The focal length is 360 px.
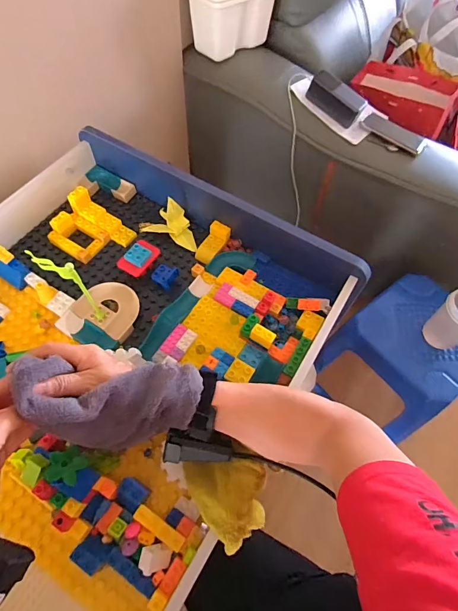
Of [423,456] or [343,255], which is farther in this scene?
[423,456]

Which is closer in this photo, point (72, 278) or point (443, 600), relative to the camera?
point (443, 600)

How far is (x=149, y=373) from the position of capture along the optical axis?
361 millimetres

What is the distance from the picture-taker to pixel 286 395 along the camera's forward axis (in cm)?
37.8

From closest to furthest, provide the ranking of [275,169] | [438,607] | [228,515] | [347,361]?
[438,607] → [228,515] → [275,169] → [347,361]

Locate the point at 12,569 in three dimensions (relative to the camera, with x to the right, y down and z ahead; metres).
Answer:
(-0.182, 0.221, 0.300)

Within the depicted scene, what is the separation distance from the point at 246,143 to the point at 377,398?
2.784 feet

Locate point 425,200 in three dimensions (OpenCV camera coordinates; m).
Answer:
(0.457, -0.244, 0.835)

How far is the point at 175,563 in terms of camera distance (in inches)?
15.37

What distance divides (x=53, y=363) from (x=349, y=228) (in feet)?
2.769

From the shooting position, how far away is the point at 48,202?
0.645m

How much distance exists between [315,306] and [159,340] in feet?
0.776

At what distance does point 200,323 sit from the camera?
1.715 ft

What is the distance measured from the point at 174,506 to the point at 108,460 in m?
0.099

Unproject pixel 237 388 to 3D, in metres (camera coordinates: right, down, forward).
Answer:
(0.009, 0.088, 0.381)

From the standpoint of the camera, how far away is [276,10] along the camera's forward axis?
2.910ft

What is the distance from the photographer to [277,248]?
57.7 cm

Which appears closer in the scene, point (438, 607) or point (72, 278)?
point (438, 607)

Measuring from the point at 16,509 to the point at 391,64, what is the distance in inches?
51.27

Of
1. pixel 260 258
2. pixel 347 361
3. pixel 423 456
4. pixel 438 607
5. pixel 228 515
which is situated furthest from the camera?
pixel 423 456

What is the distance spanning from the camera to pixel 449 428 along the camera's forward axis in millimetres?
1268

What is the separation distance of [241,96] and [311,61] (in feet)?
0.803

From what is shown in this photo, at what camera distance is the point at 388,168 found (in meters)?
0.836
